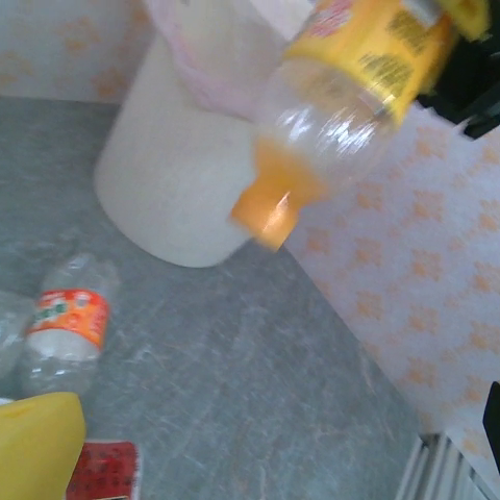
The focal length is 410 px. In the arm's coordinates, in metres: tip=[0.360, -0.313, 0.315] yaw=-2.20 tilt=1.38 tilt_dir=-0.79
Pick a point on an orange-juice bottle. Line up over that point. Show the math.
Orange-juice bottle: pixel (346, 83)
Where the gripper would land: below the image
Error right in the image ~ 0.000 m
Error up in the image ~ 0.120 m
Image right, in the arm's axes = (cos(yaw), sin(yaw)) = (cos(-2.20), sin(-2.20)) = (-0.589, -0.808)
Image up, in the arm's axes = (-sin(yaw), cos(yaw)) = (0.808, -0.589)
Move = error right * image right + error up * image up = 0.000 * (-0.589, -0.808) + 0.120 * (0.808, -0.589) = (0.097, -0.071) m
New position = tip + move = (0.360, -0.313) + (0.097, -0.071) = (0.457, -0.384) m
Distance to move = sqrt(0.097**2 + (-0.071)**2) = 0.120 m
Lined up to begin with (within 0.02 m)? 0.120 >= 0.02, so no
